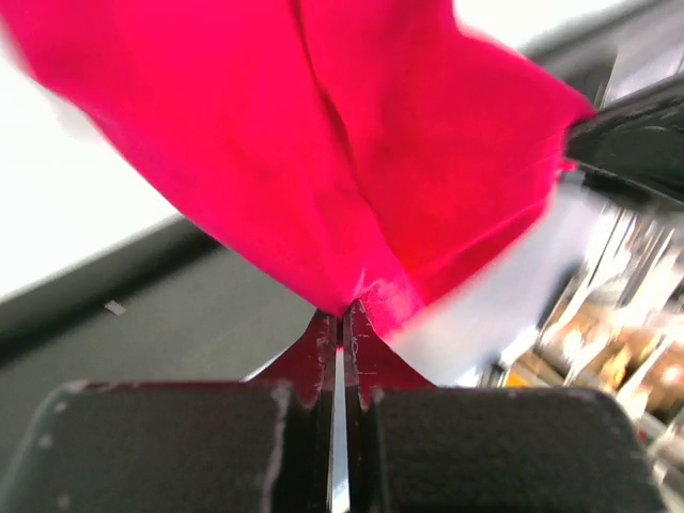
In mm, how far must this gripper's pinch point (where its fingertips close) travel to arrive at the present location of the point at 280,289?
145

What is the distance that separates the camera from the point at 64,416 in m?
0.03

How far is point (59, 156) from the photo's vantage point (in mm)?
170

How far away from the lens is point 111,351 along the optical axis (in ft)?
0.76

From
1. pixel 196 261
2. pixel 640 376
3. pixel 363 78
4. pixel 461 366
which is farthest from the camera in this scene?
pixel 640 376

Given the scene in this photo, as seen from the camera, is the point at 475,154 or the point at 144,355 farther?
the point at 144,355

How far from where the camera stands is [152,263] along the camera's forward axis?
222mm

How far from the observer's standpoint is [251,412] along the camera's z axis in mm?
32

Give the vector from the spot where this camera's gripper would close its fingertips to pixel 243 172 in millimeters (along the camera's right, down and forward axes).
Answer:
(-44, -55, 41)

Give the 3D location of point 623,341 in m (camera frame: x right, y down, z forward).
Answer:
(2.404, 0.753, 3.513)

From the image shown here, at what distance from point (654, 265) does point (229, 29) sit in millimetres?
1254

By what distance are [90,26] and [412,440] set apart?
18.4 cm

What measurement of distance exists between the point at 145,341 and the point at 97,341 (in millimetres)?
26

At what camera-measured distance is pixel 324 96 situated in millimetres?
207

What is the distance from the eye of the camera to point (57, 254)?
19.1 centimetres

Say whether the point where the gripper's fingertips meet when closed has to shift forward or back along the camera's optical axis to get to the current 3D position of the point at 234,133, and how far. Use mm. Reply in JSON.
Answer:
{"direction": "forward", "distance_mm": 43}

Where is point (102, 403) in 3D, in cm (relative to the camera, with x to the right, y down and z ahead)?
(-1.9, 1.2, 3.3)

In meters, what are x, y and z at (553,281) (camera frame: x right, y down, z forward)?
(0.344, 0.045, 0.676)

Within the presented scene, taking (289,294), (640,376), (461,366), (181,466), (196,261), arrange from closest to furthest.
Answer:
1. (181,466)
2. (196,261)
3. (289,294)
4. (461,366)
5. (640,376)

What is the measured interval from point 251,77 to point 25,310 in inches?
6.02

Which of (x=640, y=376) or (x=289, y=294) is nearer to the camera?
(x=289, y=294)

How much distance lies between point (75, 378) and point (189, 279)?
0.08 meters

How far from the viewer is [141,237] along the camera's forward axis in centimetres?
21.1

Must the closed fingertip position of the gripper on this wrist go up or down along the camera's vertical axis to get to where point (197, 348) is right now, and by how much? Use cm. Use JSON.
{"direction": "down", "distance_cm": 4.4}

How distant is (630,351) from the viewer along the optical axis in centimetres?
345.2

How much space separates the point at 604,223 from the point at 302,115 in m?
0.65

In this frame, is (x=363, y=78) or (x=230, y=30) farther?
(x=363, y=78)
